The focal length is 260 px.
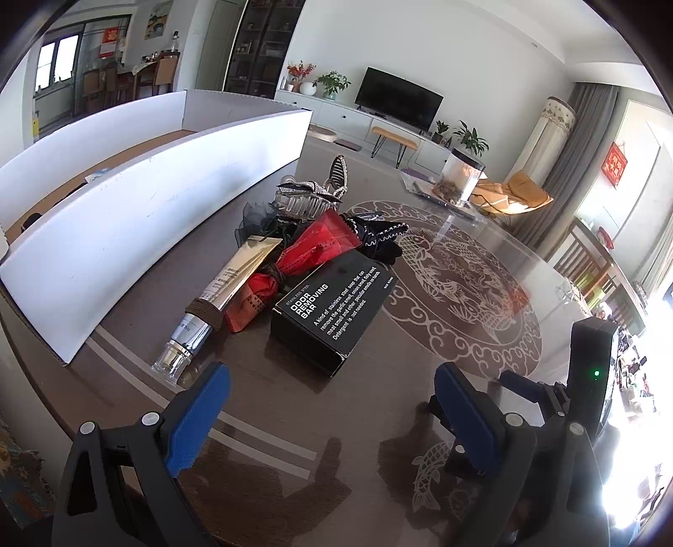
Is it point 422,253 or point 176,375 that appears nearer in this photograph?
point 176,375

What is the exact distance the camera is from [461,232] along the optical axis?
1.477 ft

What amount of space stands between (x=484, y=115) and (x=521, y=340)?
9.872ft

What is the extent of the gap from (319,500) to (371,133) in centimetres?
300.9

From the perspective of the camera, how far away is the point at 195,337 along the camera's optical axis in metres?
0.15

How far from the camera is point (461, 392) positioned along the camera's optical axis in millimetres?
86

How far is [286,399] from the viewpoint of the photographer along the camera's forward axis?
0.16m

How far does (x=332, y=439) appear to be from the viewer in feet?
0.50

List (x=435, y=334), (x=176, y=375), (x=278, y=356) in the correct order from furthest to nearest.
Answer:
(x=435, y=334)
(x=278, y=356)
(x=176, y=375)

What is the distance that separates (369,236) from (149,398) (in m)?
0.24

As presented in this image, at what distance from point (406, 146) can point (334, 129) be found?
824mm

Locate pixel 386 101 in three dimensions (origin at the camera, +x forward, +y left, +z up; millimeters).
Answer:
(2251, -638, 2114)

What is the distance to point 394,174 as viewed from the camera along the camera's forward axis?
55.9 cm

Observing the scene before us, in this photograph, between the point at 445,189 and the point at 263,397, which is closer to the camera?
the point at 263,397

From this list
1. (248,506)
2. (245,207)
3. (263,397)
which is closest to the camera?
(248,506)

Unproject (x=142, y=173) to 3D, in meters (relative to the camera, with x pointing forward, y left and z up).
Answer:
(0.134, 0.132, 0.084)

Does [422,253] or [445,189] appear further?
[445,189]

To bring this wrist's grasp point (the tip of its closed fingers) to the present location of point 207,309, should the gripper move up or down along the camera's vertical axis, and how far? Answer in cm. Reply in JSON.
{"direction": "up", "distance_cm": 2.3}

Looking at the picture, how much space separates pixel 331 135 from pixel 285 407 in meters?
2.85

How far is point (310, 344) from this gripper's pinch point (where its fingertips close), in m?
0.04

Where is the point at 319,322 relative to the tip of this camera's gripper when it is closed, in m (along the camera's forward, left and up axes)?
(0.039, 0.006, 0.015)

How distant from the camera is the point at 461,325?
0.27m

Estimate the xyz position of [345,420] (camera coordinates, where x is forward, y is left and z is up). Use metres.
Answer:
(0.164, -0.012, -0.089)

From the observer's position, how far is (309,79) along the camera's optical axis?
2294 millimetres

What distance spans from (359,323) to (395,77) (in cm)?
308.1

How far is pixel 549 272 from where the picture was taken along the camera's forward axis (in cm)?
54.7

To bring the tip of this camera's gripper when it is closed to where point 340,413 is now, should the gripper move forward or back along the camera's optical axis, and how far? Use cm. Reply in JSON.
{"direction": "forward", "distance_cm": 3.6}
